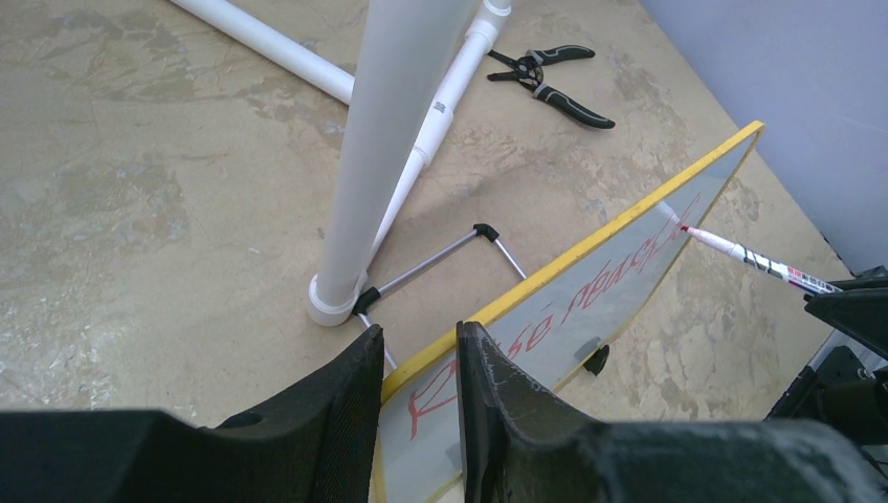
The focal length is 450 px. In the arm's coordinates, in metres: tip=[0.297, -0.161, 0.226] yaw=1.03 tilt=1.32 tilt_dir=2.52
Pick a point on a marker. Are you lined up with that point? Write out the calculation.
Marker: pixel (778, 269)
Where the gripper would land if it went straight down: (345, 410)
Offset right in the image ≈ 0.236 m
Offset up in the image ≈ 0.073 m
Image right, in the arm's axes = (cos(yaw), sin(yaw)) = (cos(1.03), sin(1.03)) = (0.515, 0.857)
Image up, in the arm's axes = (-sin(yaw), cos(yaw)) = (-0.857, 0.515)
Move = offset right * image right + offset up * image up = 0.236 * (0.515, 0.857) + 0.073 * (-0.857, 0.515) = (0.059, 0.240) m
Target = tip + move = (0.297, -0.161) + (0.059, 0.240) = (0.356, 0.079) m
Distance to move = sqrt(0.059^2 + 0.240^2) = 0.247 m
Lined up (within 0.02 m)? 0.247 >= 0.02, so no
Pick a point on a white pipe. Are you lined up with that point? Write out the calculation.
White pipe: pixel (340, 79)
Where the gripper would land if it went straight down: (345, 410)
Offset right in the image ≈ -0.040 m
Offset up in the image ≈ 0.280 m
Image right, in the arm's axes = (cos(yaw), sin(yaw)) = (cos(1.03), sin(1.03)) = (0.515, 0.857)
Image up, in the arm's axes = (-sin(yaw), cos(yaw)) = (-0.857, 0.515)
Move = offset right * image right + offset up * image up = -0.040 * (0.515, 0.857) + 0.280 * (-0.857, 0.515) = (-0.261, 0.110) m
Target = tip + move = (0.297, -0.161) + (-0.261, 0.110) = (0.036, -0.051) m
Distance to move = sqrt((-0.261)^2 + 0.110^2) = 0.283 m
Lined up (within 0.02 m)? 0.283 >= 0.02, so no
